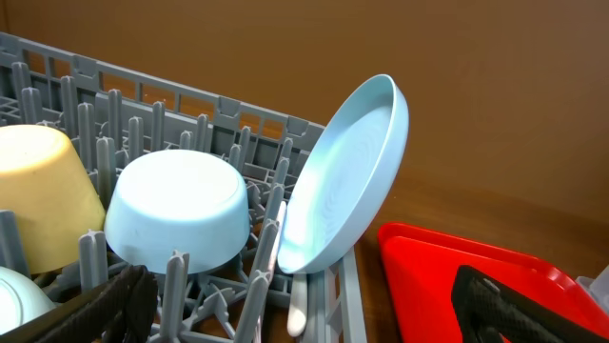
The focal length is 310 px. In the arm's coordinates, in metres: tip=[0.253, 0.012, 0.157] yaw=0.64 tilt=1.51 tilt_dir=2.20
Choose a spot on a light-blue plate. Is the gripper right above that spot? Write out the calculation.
Light-blue plate: pixel (352, 166)
Spot straight below the gripper: below the picture
Offset right in the picture ≈ 0.055 m
Offset up in the picture ≈ 0.175 m
Picture right, in the arm's axes = (cos(yaw), sin(yaw)) = (cos(0.64), sin(0.64)) = (0.802, 0.597)
Picture up, in the arm's axes = (-sin(yaw), cos(yaw)) = (-0.597, 0.802)
Move = offset right × picture right + offset up × picture up = 0.055 × (0.802, 0.597) + 0.175 × (-0.597, 0.802) = (-0.060, 0.173) m
Target = tip + move = (0.253, 0.012) + (-0.060, 0.173) = (0.193, 0.185) m
Distance to move = √((-0.060)² + 0.173²) = 0.183 m
Lined up (within 0.02 m)? 0.183 ≥ 0.02, so no
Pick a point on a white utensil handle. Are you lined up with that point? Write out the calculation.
White utensil handle: pixel (297, 312)
Spot straight below the gripper: below the picture
Offset right in the picture ≈ 0.036 m
Offset up in the picture ≈ 0.093 m
Picture right, in the arm's axes = (cos(yaw), sin(yaw)) = (cos(0.64), sin(0.64)) = (0.802, 0.597)
Picture up, in the arm's axes = (-sin(yaw), cos(yaw)) = (-0.597, 0.802)
Move = offset right × picture right + offset up × picture up = 0.036 × (0.802, 0.597) + 0.093 × (-0.597, 0.802) = (-0.027, 0.096) m
Target = tip + move = (0.253, 0.012) + (-0.027, 0.096) = (0.226, 0.108) m
Distance to move = √((-0.027)² + 0.096²) = 0.100 m
Lined up (within 0.02 m)? 0.100 ≥ 0.02, so no
